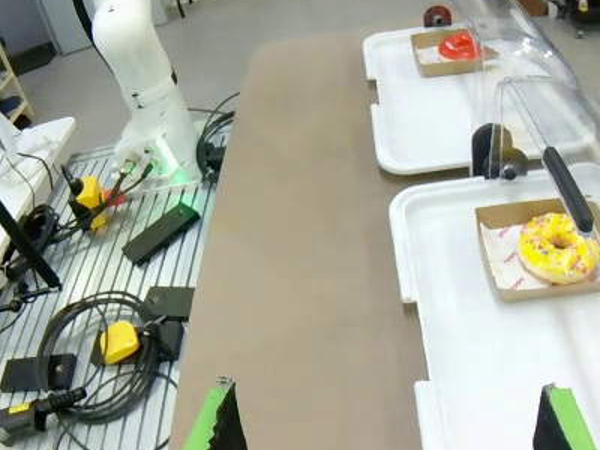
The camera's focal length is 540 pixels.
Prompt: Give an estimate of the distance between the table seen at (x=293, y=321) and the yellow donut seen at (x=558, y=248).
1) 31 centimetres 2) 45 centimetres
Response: 1)

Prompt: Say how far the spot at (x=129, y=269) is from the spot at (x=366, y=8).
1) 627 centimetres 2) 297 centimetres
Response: 2)

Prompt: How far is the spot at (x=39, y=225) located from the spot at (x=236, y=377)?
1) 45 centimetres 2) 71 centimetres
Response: 2)

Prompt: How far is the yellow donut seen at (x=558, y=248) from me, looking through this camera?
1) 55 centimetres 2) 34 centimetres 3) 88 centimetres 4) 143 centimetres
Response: 1)

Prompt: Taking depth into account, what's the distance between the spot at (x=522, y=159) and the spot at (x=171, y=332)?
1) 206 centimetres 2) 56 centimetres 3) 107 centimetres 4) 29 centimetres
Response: 2)

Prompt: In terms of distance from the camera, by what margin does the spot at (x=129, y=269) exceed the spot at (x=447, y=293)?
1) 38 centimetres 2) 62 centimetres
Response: 1)

